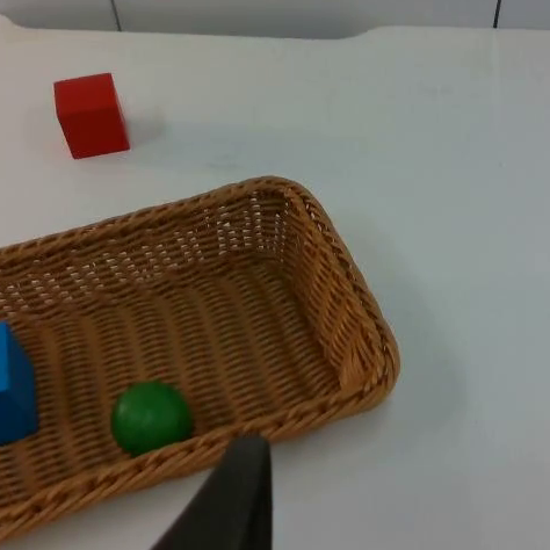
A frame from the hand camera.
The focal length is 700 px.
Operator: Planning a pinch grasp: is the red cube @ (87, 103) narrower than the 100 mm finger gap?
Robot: yes
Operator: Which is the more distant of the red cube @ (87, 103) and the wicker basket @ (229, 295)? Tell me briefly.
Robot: The red cube is the more distant one.
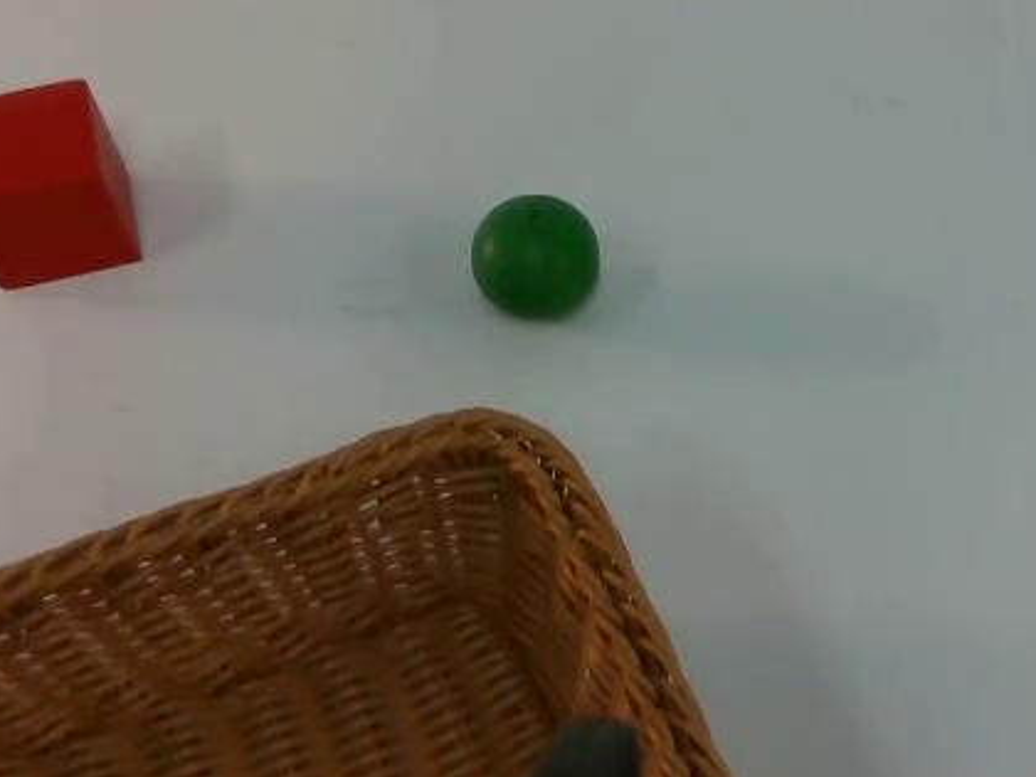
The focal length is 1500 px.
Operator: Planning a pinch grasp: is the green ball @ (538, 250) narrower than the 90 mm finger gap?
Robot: yes
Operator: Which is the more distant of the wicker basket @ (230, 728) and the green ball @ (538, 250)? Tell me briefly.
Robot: The green ball is the more distant one.
